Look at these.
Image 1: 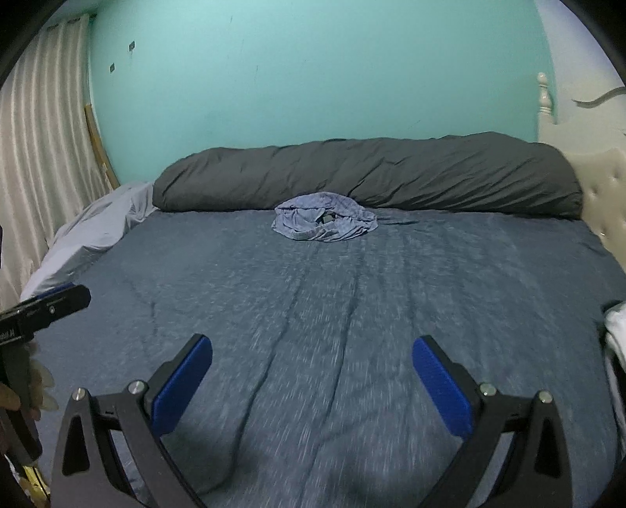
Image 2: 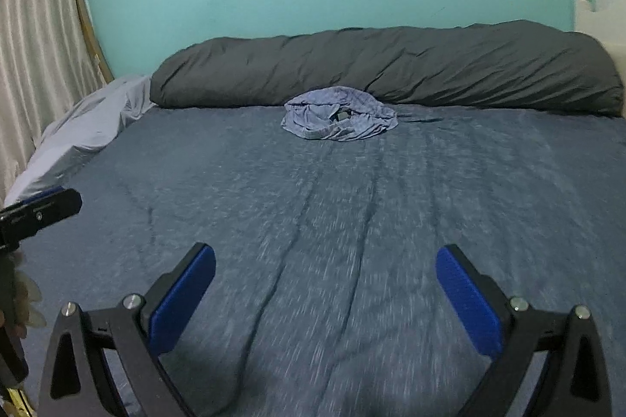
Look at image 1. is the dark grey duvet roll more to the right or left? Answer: Right.
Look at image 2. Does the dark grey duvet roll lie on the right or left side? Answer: Right.
